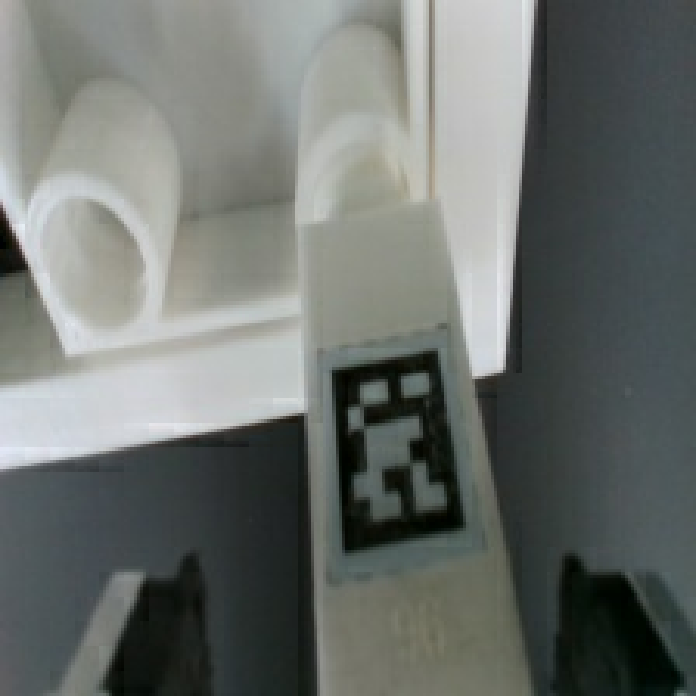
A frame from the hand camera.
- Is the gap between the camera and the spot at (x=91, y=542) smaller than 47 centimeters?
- yes
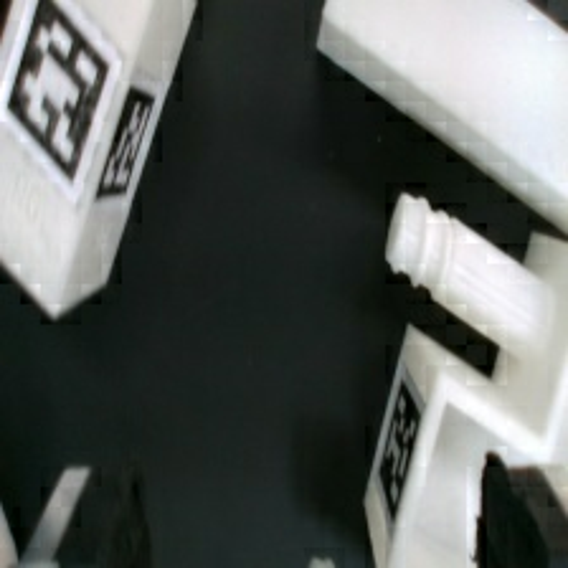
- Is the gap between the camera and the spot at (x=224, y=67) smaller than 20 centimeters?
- yes
